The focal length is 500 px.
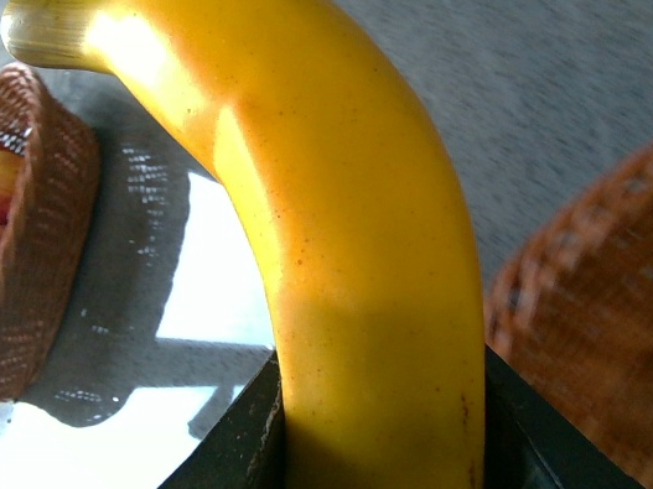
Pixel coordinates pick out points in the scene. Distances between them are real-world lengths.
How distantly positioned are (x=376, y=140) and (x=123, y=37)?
0.177 feet

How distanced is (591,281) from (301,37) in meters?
0.121

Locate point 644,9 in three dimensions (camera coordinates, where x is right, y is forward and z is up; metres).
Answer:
(0.139, 0.209, 0.103)

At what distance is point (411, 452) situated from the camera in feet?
0.230

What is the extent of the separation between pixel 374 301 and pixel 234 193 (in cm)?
3.0

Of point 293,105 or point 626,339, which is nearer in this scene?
point 293,105

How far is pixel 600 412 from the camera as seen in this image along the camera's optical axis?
0.170 m

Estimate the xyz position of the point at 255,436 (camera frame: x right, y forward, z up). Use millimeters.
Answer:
(-10, 71, -27)

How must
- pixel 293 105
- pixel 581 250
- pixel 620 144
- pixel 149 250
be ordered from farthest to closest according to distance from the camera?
1. pixel 149 250
2. pixel 620 144
3. pixel 581 250
4. pixel 293 105

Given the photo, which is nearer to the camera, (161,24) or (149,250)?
(161,24)

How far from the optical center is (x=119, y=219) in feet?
1.383

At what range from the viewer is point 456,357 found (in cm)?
7.2

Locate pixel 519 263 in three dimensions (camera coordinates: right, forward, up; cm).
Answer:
(6.4, 16.2, -0.6)

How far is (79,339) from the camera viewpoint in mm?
413

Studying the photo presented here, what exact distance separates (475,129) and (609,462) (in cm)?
20.3

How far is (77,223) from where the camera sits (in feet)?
1.370

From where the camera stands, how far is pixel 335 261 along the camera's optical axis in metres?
0.071

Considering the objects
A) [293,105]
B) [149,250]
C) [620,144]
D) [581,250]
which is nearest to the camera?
[293,105]

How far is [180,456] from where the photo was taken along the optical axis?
316 millimetres

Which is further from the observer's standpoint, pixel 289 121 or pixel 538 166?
pixel 538 166

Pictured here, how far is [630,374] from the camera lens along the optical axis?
0.551ft

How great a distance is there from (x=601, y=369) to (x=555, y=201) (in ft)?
0.261

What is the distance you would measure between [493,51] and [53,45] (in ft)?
0.684
